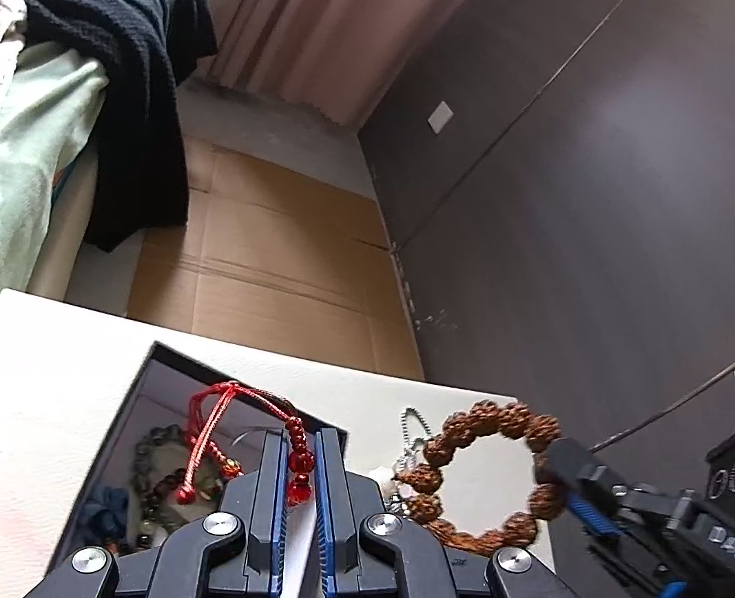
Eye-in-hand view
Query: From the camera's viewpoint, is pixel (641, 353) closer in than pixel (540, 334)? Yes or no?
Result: yes
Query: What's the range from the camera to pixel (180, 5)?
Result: about 66.6 cm
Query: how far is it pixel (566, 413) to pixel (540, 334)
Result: about 15.8 cm
